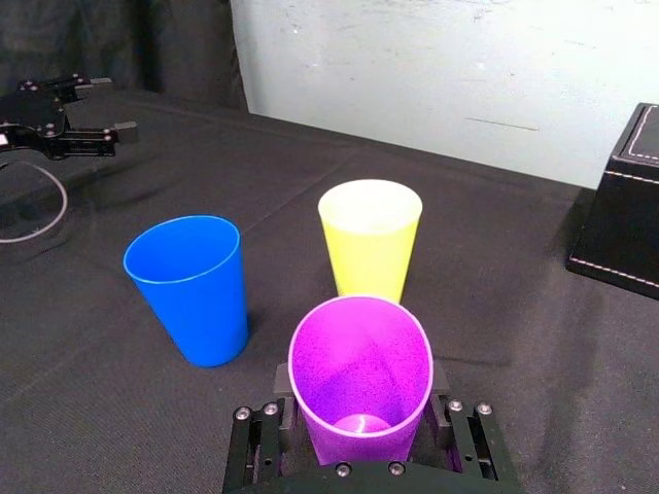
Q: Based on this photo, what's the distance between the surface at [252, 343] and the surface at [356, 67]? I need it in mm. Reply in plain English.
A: The distance is about 682 mm.
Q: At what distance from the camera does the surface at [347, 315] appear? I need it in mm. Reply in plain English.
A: The depth is 179 mm.
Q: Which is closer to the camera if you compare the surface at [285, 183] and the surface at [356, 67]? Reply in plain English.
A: It's the surface at [285, 183].
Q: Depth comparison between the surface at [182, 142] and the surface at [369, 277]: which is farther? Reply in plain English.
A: That would be the surface at [182, 142].
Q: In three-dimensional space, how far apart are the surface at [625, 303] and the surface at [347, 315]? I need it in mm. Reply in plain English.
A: 227 mm
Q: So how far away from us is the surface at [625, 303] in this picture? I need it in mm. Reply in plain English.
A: It's 285 mm away.
